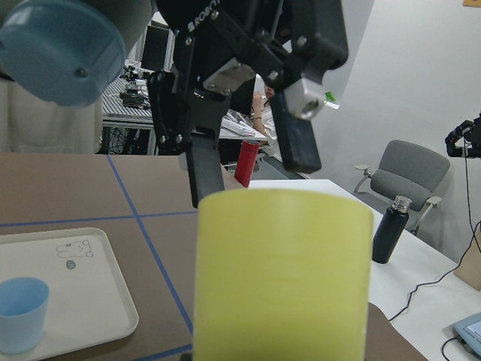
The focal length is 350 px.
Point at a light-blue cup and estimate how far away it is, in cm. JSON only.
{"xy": [24, 295], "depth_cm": 50.6}
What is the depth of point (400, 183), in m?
2.487
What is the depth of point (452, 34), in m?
2.352
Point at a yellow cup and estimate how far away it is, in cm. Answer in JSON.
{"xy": [284, 253], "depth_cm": 10.2}
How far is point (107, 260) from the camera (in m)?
0.703
